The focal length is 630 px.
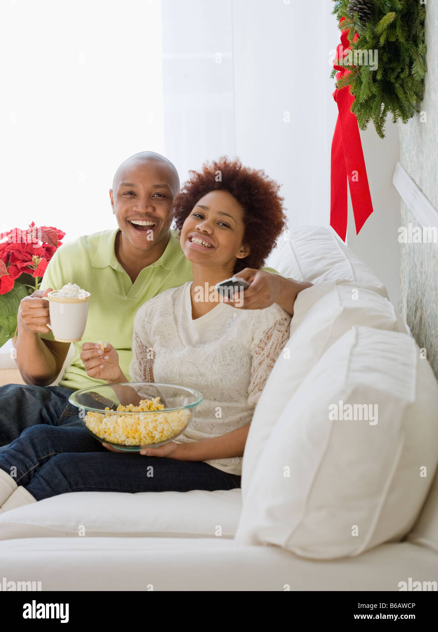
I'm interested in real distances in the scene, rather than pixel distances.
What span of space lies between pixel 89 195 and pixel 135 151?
35 centimetres

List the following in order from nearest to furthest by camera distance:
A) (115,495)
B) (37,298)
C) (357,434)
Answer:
(357,434)
(115,495)
(37,298)

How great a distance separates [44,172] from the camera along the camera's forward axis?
3.42 meters

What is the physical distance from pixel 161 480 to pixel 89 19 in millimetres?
2733

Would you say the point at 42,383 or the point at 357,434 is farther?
the point at 42,383

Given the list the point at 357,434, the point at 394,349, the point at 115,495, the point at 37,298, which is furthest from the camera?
the point at 37,298

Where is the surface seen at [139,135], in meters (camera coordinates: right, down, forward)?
(-0.43, -0.96, 3.34)

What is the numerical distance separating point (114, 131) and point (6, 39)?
2.42 feet

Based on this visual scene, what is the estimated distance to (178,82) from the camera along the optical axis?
327 centimetres

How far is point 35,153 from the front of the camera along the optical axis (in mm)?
3406

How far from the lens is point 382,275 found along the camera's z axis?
7.97ft

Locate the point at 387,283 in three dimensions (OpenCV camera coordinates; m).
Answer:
(0.65, -0.13, 2.42)

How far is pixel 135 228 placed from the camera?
1896mm

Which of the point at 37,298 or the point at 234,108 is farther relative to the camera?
the point at 234,108

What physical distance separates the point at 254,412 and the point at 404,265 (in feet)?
3.03

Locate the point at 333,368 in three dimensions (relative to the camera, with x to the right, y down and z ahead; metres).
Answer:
(0.18, 0.08, 0.97)

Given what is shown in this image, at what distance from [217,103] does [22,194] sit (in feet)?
3.85

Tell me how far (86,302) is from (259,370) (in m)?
0.46

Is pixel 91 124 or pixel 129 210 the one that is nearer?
pixel 129 210

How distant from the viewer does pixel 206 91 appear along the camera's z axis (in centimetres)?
328

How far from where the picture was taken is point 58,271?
194cm

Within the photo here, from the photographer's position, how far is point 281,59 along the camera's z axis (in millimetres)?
3242

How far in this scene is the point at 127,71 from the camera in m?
3.28
